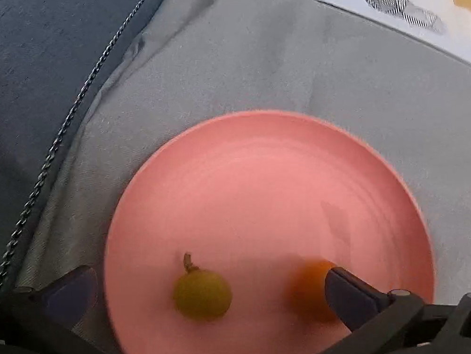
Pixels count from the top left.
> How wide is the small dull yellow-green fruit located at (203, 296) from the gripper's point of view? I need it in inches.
1.2 inches, roughly.
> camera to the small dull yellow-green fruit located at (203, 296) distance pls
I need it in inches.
About 6.9 inches from the camera.
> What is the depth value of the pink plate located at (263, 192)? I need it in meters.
It's about 0.219 meters away.
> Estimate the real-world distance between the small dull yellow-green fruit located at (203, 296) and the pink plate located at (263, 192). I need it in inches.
It comes to 3.1 inches.
